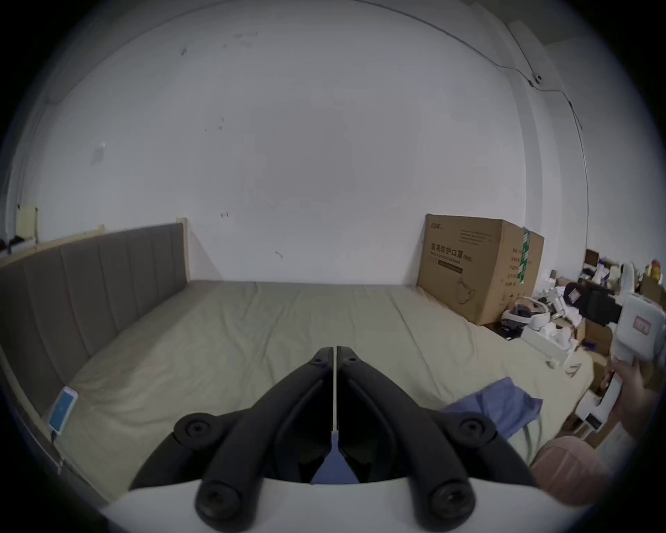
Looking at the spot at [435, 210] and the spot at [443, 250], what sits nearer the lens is the spot at [443, 250].
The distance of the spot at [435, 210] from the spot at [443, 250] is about 33.5 cm.
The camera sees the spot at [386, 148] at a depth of 106.0 cm.
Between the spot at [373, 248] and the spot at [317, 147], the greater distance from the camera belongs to the spot at [373, 248].
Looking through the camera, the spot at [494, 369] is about 44.4 cm away.
